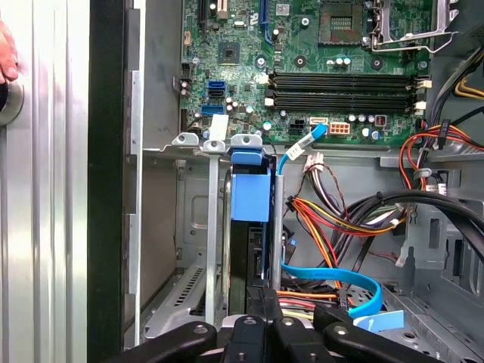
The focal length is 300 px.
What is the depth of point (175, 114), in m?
0.30
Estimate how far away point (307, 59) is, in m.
0.30
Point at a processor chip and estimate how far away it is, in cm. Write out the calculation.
Location: (340, 19)
Opposite edges: (320, 22), (362, 22)
Size in pixels = 362 - 320 = 42 px
Physical size ~ 4.2 cm
Distance = focal length * physical size / size in pixels = 300 * 4.2 / 42 = 30.0 cm
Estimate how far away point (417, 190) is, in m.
0.24
